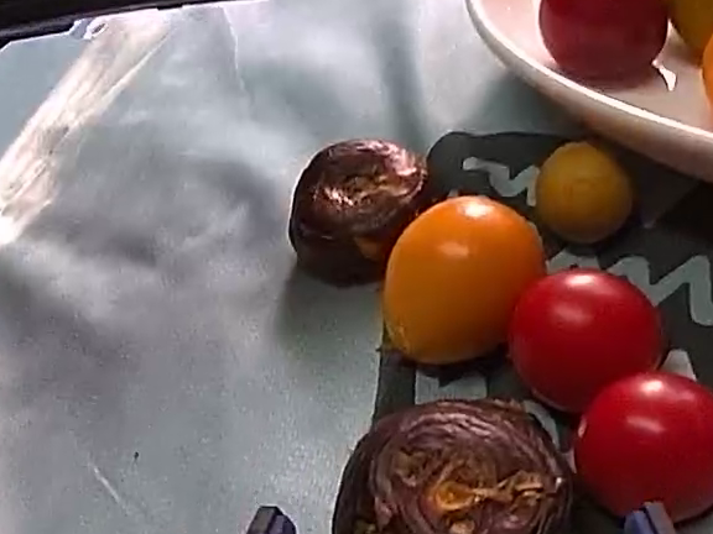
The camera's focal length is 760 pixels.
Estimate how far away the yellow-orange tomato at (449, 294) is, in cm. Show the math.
Real size ≈ 4.1 cm
Edge pixels: (411, 360), (502, 203)
Size in the image = √((502 − 411)² + (360 − 203)²) = 181 px
Depth = focal length × real size / size in the image = 760 × 4.1 / 181 = 17.2 cm
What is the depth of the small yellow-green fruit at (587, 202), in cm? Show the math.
Real size ≈ 2.6 cm
Edge pixels: (544, 159), (618, 232)
Size in the image = √((618 − 544)² + (232 − 159)²) = 104 px
Depth = focal length × real size / size in the image = 760 × 2.6 / 104 = 19.0 cm
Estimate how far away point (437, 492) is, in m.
0.132
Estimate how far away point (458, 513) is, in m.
0.129
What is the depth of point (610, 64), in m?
0.214
